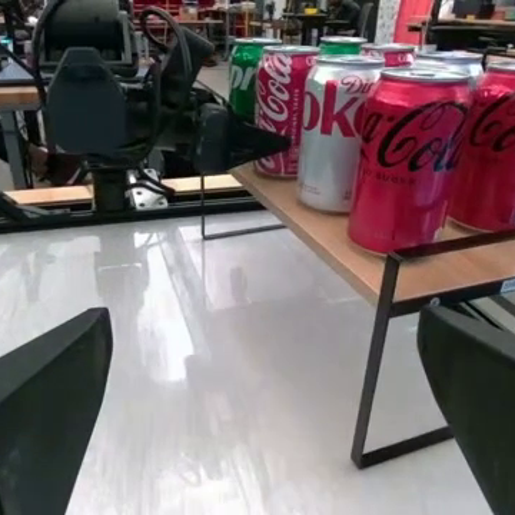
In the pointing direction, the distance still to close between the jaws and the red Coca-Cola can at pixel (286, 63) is 36.9 cm.
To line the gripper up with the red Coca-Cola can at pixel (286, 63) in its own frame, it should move 4.8 cm to the right and 7.5 cm up.
